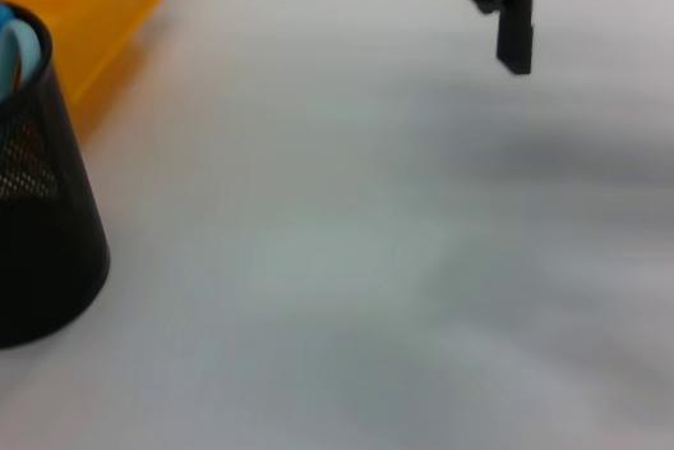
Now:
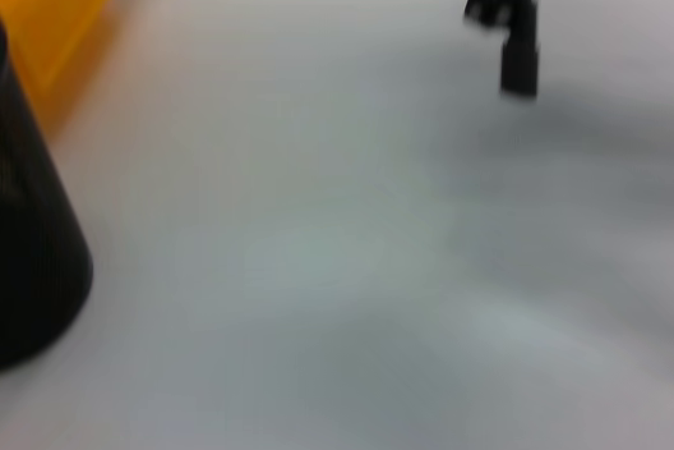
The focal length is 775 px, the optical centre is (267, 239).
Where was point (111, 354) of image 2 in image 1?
[121, 338]
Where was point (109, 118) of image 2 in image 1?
[132, 134]
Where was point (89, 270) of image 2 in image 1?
[106, 261]
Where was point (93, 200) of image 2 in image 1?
[113, 204]
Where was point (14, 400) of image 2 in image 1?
[29, 374]
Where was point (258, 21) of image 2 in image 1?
[274, 57]
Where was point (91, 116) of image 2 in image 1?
[116, 132]
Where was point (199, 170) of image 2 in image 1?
[212, 183]
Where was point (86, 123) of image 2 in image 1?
[111, 137]
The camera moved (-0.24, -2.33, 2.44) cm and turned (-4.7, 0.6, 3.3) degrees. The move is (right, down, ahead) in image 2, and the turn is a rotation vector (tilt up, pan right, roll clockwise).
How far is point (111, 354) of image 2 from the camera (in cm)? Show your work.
In image 1: (121, 338)
Lens distortion: small
Without the rotation = (121, 338) rotated by (4.7, -0.6, -3.3) degrees = (118, 282)
Shift in y = 282 − 354 = -72 px
Pixels from centre = 282 − 239 = 43 px
Depth = (focal length × move down − pixels from centre × move ahead) ÷ shift = (775 × (-2.33) − 43 × 2.44) ÷ (-72) = (-1805.75 − 104.92) ÷ (-72) = -1910.67 ÷ (-72) = 26.5 cm
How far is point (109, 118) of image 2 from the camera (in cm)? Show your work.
In image 1: (132, 134)
Lens distortion: small
Without the rotation = (132, 134) rotated by (4.7, -0.6, -3.3) degrees = (114, 77)
Shift in y = 77 − 118 = -41 px
Pixels from centre = 77 − 239 = -162 px
Depth = (focal length × move down − pixels from centre × move ahead) ÷ shift = (775 × (-2.33) − (-162) × 2.44) ÷ (-41) = (-1805.75 − (-395.28)) ÷ (-41) = -1410.47 ÷ (-41) = 34.4 cm
